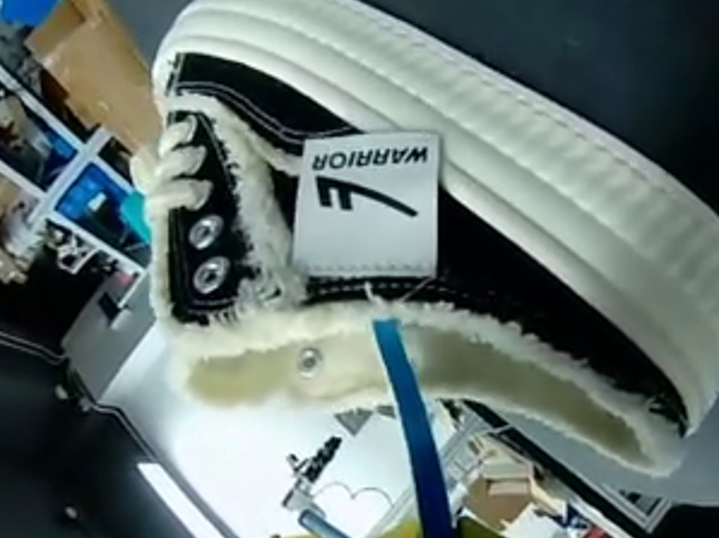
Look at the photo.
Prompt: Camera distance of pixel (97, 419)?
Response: 3476 mm

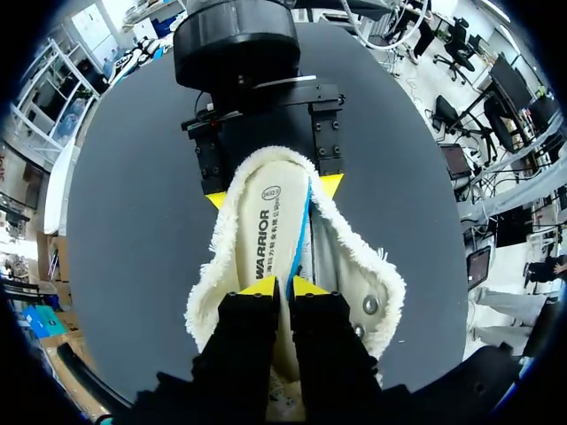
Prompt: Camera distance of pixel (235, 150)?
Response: 193 mm

